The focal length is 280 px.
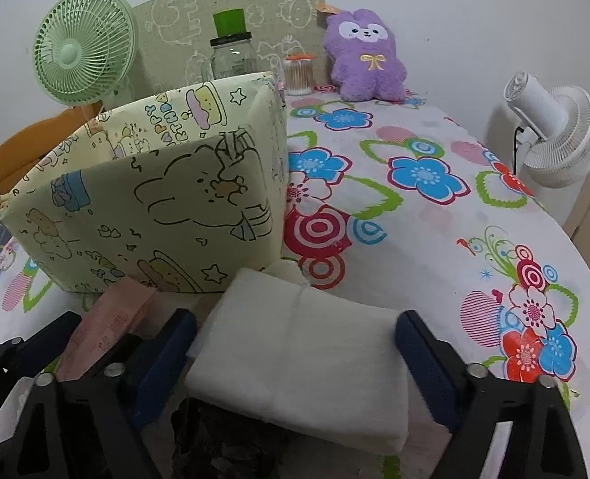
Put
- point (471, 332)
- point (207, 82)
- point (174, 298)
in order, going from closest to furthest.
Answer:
point (471, 332)
point (174, 298)
point (207, 82)

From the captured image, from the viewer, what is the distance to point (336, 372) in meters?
0.09

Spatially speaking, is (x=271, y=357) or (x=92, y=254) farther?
(x=92, y=254)

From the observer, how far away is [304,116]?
0.38 meters

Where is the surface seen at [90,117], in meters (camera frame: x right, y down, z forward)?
(-0.497, -0.294, 0.484)

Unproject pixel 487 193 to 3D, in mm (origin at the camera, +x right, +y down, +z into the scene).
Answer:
(180, -43, 210)

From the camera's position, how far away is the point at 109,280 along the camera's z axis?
0.496 feet

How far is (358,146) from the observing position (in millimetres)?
289

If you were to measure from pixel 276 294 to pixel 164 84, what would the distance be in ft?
2.02

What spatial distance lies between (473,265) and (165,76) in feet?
2.16

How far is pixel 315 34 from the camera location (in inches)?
17.89

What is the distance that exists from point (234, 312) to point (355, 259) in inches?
3.71

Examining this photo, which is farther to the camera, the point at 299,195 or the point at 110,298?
the point at 299,195

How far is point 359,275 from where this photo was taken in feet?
0.54

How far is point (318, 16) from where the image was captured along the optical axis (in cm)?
42.6

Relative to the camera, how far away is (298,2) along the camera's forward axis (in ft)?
1.32

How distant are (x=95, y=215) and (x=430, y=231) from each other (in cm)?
21.1

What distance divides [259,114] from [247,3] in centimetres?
51.2

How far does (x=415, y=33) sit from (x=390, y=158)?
1.435 ft

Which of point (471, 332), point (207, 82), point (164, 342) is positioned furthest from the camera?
point (207, 82)

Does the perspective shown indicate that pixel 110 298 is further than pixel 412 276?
No

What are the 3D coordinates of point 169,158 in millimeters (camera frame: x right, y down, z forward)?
(-48, -31, 96)

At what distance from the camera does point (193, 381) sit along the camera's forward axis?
83 mm
